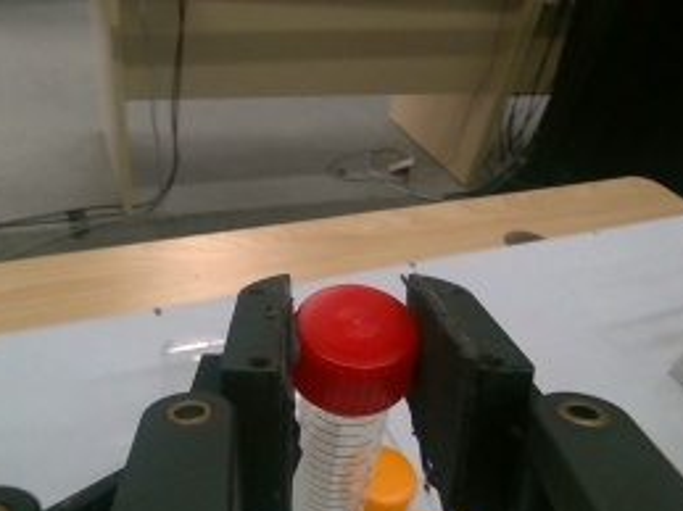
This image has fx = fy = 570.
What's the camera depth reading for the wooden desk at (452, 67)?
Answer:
Approximately 166.7 cm
